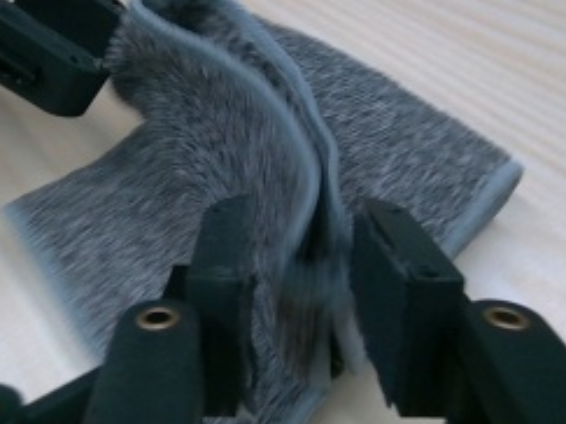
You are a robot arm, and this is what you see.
Figure out the depth difference between the surface at [555, 82] and the closer surface at [283, 126]
Round it. -> approx. 8 centimetres
Figure out the depth difference between the surface at [26, 59] and the closer surface at [320, 173]
Round it. -> approx. 3 centimetres
Figure out the depth difference between the surface at [203, 157] and the closer surface at [411, 392]
Round it. -> approx. 10 centimetres
Are the camera and the surface at [78, 299] less than 36 centimetres apart? -> yes
What's the straight distance from the surface at [203, 157] over to the surface at [411, 392]? Round it. -> approx. 12 centimetres
Judging from the image, how far is the surface at [78, 299] from the surface at [26, 59]? Round it. -> approx. 8 centimetres
